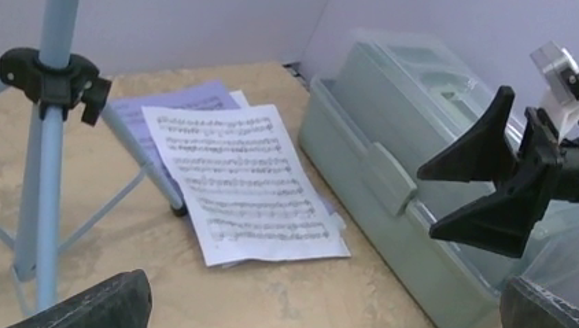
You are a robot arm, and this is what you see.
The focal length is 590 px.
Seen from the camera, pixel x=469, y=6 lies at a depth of 89 cm.
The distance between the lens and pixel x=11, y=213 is 66 cm.
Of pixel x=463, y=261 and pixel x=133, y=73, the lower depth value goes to pixel x=463, y=261.
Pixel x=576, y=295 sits 85 cm from the camera.
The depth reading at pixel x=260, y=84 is 104 cm.
